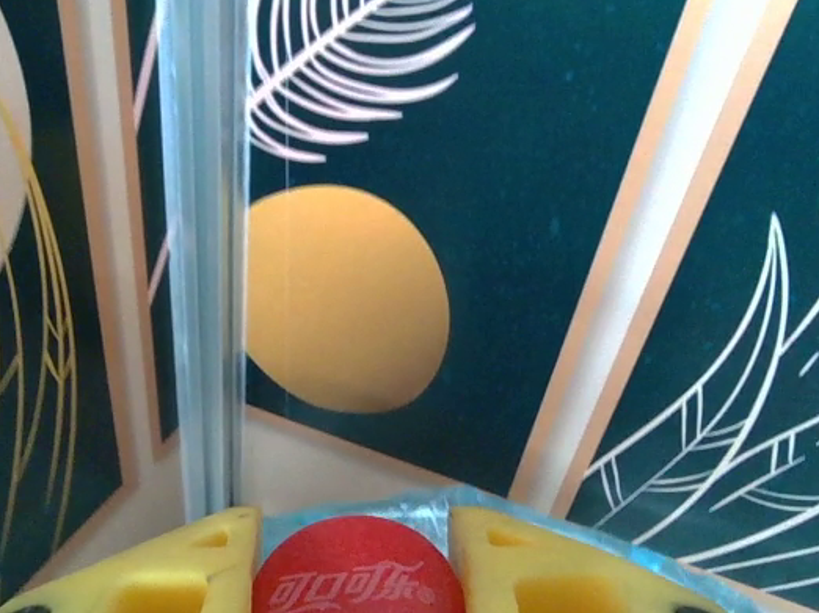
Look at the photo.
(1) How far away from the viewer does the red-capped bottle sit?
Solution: 6.7 centimetres
